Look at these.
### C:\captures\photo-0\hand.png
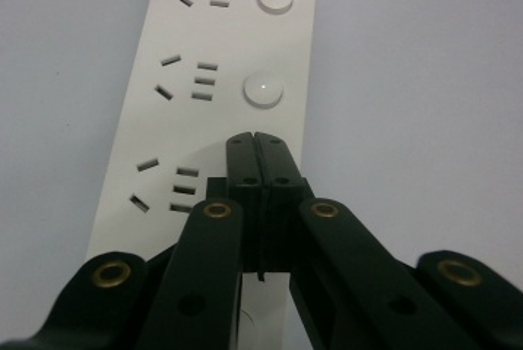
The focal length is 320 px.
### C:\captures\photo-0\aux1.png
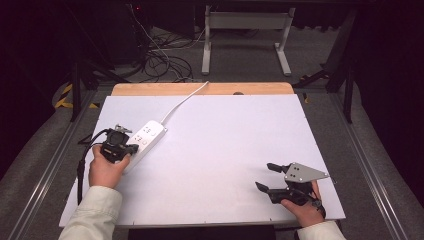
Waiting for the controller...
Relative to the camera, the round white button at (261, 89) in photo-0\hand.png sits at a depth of 12 cm.
